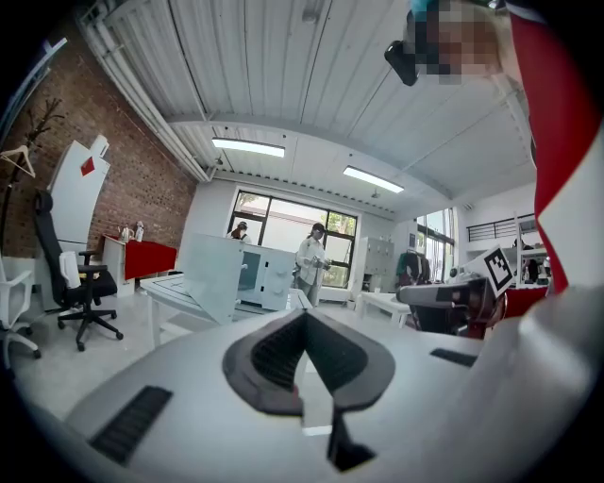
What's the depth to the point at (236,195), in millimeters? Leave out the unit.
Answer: 3433
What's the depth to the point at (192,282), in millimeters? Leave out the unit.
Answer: 448
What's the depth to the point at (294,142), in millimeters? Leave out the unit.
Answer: 2126
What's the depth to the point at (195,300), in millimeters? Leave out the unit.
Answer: 410
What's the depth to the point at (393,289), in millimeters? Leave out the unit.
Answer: 3861
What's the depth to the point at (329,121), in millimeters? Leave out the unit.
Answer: 1593
